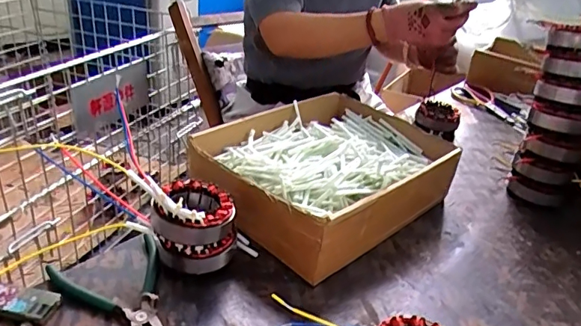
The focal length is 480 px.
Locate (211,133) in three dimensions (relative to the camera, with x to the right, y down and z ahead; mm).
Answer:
(-105, -39, 645)

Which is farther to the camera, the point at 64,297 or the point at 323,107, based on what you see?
the point at 323,107

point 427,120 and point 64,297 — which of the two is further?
point 427,120

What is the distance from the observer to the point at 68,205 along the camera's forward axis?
1155 mm

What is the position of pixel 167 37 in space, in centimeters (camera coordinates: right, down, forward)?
(-32.1, -32.9, 126.0)

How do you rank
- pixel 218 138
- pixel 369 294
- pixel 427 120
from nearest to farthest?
pixel 369 294, pixel 218 138, pixel 427 120

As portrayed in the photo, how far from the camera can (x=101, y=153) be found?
1224mm

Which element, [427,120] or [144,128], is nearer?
[427,120]

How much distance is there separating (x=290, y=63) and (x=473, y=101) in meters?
0.434

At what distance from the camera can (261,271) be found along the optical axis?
55.4 cm

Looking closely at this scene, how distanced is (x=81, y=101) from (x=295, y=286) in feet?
2.482

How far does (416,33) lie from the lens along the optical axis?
0.770 meters

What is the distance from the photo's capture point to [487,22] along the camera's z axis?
1.379 metres

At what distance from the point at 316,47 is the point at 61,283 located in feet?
2.025

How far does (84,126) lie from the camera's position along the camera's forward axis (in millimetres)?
1147

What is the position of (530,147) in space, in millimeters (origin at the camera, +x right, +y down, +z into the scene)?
(360, -23, 725)

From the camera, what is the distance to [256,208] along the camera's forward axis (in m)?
0.564

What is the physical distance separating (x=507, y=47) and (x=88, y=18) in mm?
1261

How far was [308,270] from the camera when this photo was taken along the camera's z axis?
533mm

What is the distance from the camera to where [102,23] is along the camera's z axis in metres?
1.567

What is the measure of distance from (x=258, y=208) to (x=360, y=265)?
0.140m

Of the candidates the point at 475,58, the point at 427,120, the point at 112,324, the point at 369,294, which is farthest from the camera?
the point at 475,58

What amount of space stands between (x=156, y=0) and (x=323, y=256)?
1771mm
